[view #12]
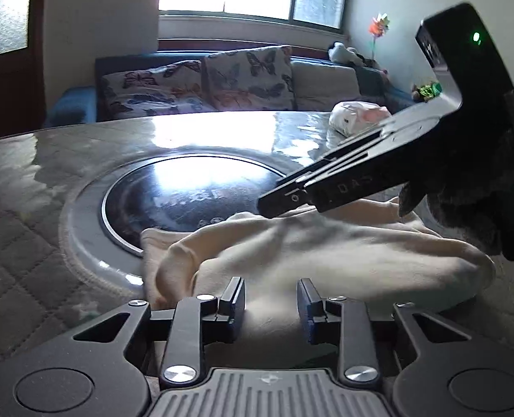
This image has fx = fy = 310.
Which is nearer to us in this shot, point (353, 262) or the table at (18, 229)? point (353, 262)
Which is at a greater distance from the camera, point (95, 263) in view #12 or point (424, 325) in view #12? point (95, 263) in view #12
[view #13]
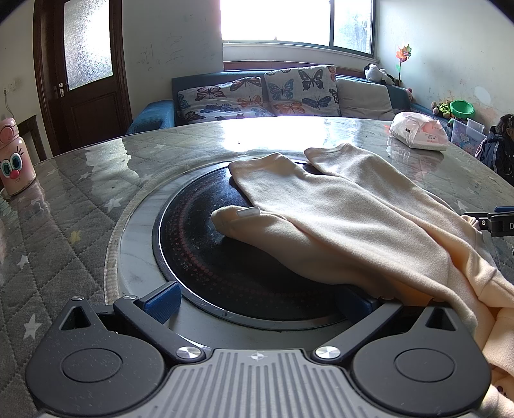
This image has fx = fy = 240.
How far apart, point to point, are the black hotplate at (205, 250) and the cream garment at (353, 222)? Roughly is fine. approximately 12 cm
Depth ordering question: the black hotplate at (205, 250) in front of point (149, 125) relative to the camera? yes
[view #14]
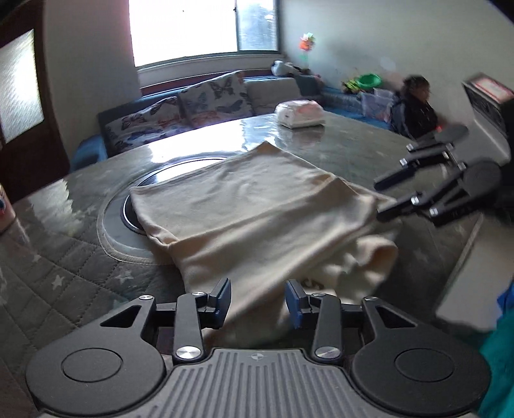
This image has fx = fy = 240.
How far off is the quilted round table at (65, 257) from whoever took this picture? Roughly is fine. approximately 25 cm
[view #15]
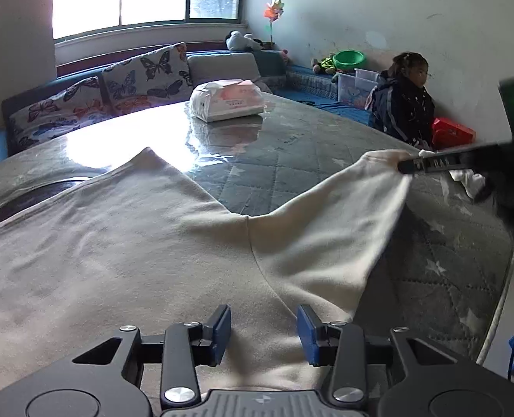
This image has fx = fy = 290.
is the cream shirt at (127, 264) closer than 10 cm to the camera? no
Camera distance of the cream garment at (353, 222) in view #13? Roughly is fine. approximately 17 cm
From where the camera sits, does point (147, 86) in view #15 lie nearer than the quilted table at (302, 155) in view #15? no
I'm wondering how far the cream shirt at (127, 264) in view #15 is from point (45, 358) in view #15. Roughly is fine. approximately 10 cm
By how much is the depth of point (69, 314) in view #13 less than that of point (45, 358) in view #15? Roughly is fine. 6 cm
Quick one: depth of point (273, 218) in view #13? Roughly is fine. approximately 17 cm
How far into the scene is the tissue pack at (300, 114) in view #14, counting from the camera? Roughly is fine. approximately 58 cm
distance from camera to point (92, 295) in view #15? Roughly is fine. approximately 17 cm
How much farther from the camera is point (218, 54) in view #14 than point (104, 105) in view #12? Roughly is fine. 80 cm
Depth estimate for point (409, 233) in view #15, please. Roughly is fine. approximately 25 cm
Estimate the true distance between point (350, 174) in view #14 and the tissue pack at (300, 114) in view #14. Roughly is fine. approximately 30 cm
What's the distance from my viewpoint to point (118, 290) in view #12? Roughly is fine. approximately 21 cm
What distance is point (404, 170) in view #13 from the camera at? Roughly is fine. approximately 30 cm
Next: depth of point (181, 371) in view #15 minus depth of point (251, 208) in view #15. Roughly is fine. approximately -20 cm
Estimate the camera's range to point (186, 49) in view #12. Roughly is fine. approximately 202 cm
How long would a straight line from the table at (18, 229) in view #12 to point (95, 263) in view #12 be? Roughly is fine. approximately 11 cm
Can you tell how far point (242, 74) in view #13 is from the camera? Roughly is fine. approximately 151 cm
